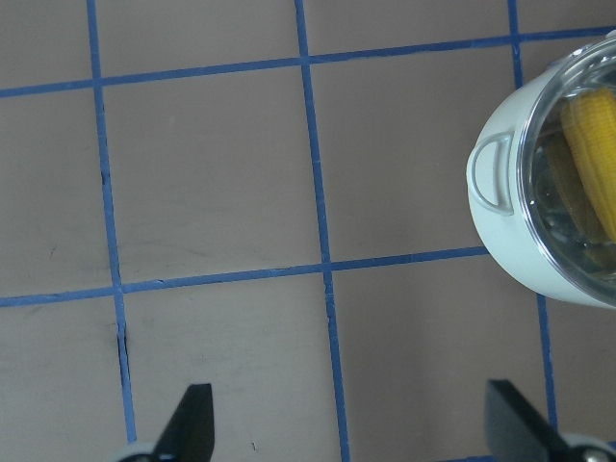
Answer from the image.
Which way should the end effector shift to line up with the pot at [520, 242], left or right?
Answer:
Right
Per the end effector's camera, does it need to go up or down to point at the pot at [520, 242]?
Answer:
Up
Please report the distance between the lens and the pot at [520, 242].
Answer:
39.2 cm
